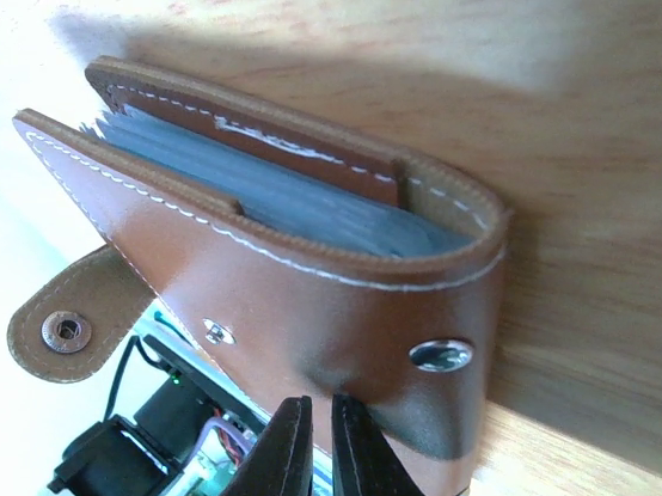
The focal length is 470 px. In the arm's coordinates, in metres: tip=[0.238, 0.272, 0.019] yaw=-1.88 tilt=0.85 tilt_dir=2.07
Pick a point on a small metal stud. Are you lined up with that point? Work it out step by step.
Small metal stud: at (67, 332)
Going straight down, the gripper lands at: (329, 411)
Gap right in the image ≈ -0.054 m
Gap up in the image ≈ 0.005 m
Image right, in the arm's axes = (cos(yaw), sin(yaw)) = (cos(-1.88), sin(-1.88)) = (-0.304, -0.953)
Image up, in the arm's axes = (-sin(yaw), cos(yaw)) = (0.953, -0.304)
Move = gap right × image right + gap up × image up = -0.054 × (-0.304, -0.953) + 0.005 × (0.953, -0.304) = (0.021, 0.050) m
Goal = tip + move = (0.238, 0.272) + (0.021, 0.050) = (0.259, 0.322) m
Length of the move = √(0.021² + 0.050²) = 0.054 m
Lined up (within 0.02 m)? 0.054 ≥ 0.02, so no
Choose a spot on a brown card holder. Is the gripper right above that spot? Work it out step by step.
Brown card holder: at (322, 320)
Going straight down, the gripper lands at: (329, 411)
Gap right in the image ≈ -0.002 m
Gap up in the image ≈ 0.045 m
Image right, in the arm's axes = (cos(yaw), sin(yaw)) = (cos(-1.88), sin(-1.88)) = (-0.304, -0.953)
Image up, in the arm's axes = (-sin(yaw), cos(yaw)) = (0.953, -0.304)
Move = gap right × image right + gap up × image up = -0.002 × (-0.304, -0.953) + 0.045 × (0.953, -0.304) = (0.043, -0.012) m
Goal = tip + move = (0.238, 0.272) + (0.043, -0.012) = (0.281, 0.260) m
Length of the move = √(0.043² + (-0.012)²) = 0.045 m
Lined up (within 0.02 m)? 0.045 ≥ 0.02, so no
